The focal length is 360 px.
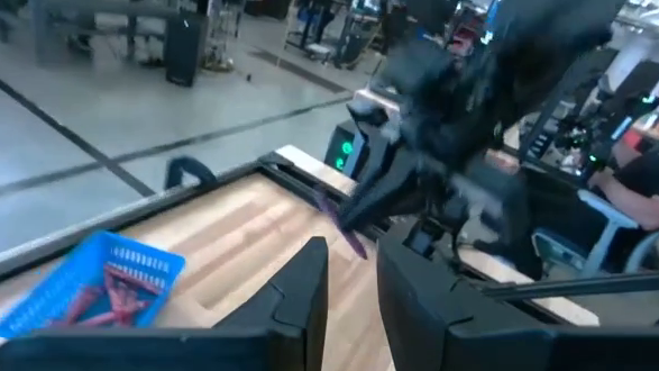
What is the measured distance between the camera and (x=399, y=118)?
29.1cm

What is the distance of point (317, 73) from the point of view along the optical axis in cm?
546.3

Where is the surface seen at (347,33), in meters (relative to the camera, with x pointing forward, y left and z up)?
(5.764, -0.279, 2.396)

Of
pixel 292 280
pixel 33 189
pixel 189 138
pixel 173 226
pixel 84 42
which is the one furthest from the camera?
pixel 84 42

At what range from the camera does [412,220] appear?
702mm

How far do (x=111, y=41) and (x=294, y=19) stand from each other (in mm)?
2878

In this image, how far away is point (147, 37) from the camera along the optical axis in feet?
12.583

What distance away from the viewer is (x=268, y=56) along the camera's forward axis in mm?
5408

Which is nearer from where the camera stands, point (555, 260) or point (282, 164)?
point (282, 164)

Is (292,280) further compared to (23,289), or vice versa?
(23,289)

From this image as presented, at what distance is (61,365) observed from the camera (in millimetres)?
35

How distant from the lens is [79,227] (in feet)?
1.571

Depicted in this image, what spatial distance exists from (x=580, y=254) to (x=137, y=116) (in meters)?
3.101

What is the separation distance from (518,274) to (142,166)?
6.881 ft

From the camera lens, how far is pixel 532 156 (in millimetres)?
1674

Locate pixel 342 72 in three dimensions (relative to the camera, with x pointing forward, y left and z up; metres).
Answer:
(5.992, -0.216, 1.846)

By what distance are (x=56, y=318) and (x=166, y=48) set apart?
3.541m

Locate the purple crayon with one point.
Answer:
(356, 245)
